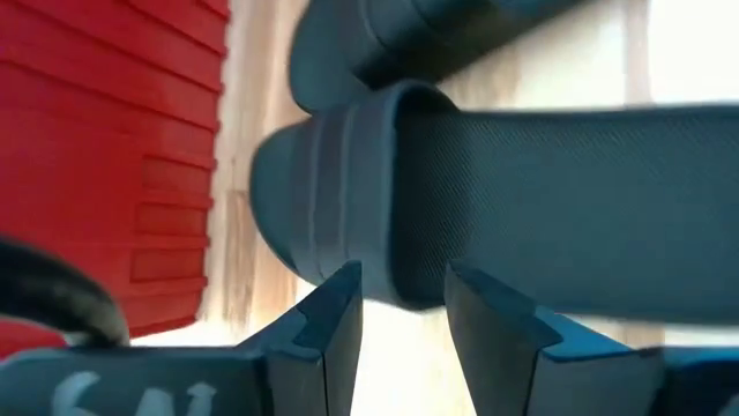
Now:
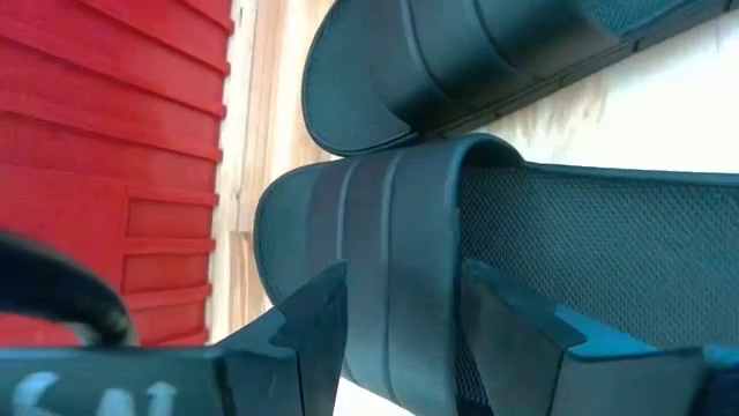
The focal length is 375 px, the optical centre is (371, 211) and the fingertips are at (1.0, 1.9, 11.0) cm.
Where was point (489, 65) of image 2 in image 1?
[422, 33]
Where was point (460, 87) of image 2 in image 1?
[403, 50]
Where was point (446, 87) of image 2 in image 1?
[393, 51]
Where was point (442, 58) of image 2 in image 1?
[388, 29]
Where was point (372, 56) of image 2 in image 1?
[338, 31]
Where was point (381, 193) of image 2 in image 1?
[341, 142]
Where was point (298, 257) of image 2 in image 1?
[284, 207]
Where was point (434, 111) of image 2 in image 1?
[386, 72]
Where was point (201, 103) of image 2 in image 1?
[203, 79]
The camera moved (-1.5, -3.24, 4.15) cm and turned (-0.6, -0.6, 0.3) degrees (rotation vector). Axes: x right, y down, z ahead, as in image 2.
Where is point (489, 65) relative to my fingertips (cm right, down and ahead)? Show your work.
Same point in image 1: (422, 33)
Lens distortion: small
Without the rotation = (422, 33) rotated by (0.6, 0.6, -0.3) degrees = (425, 28)
Shift in x = 425 - 489 = -64 px
Pixels from centre = 425 - 371 = 54 px
Depth = (focal length · move right - pixels from centre · move ahead) / shift = (375 · (-1.5) - 54 · 4.15) / (-64) = (-562.5 - 224.1) / (-64) = -786.6 / (-64) = 12.3 cm
Right of the camera = (x - centre x) · depth / focal length = (489 - 371) · 12.3 / 375 = 3.9 cm
Down from the camera = (y - centre y) · depth / focal length = (65 - 211) · 12.3 / 375 = -4.8 cm
Offset = (right, down, depth) - fingertips = (3.9, -4.8, 12.3) - (1.0, 1.9, 11.0) = (2.9, -6.7, 1.3) cm
Is that point where the fingertips would close? no
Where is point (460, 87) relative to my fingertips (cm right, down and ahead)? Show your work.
Same point in image 1: (403, 50)
Lens distortion: small
Without the rotation = (403, 50) rotated by (0.6, 0.6, -0.3) degrees = (406, 45)
Shift in x = 406 - 460 = -54 px
Pixels from centre = 406 - 371 = 35 px
Depth = (focal length · move right - pixels from centre · move ahead) / shift = (375 · (-1.5) - 35 · 4.15) / (-54) = (-562.5 - 145.25) / (-54) = -707.75 / (-54) = 13.1 cm
Right of the camera = (x - centre x) · depth / focal length = (460 - 371) · 13.1 / 375 = 3.1 cm
Down from the camera = (y - centre y) · depth / focal length = (87 - 211) · 13.1 / 375 = -4.3 cm
Offset = (right, down, depth) - fingertips = (3.1, -4.3, 13.1) - (1.0, 1.9, 11.0) = (2.1, -6.2, 2.1) cm
Is that point where the fingertips would close? no
